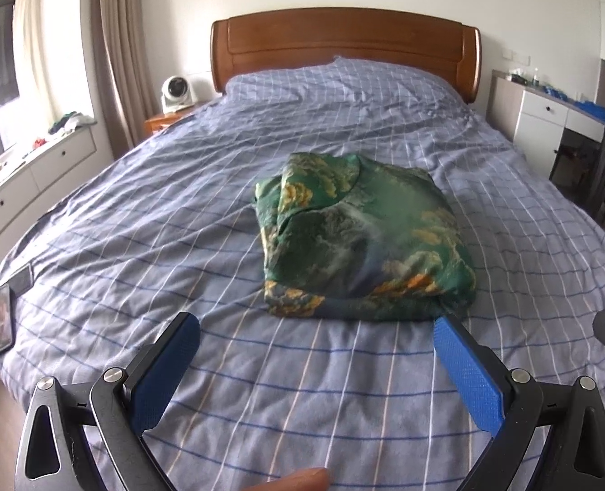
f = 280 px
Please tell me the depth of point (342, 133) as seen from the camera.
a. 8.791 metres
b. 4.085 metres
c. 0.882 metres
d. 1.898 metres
c.
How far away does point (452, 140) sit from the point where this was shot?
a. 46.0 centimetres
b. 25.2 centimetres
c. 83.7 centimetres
c.
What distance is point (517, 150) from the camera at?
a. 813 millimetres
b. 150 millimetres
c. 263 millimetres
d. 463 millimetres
a.
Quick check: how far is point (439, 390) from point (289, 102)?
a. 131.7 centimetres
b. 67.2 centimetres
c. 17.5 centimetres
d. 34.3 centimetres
a.
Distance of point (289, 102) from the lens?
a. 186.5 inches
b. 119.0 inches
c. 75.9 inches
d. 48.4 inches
d.
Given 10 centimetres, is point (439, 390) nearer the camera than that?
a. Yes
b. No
b.
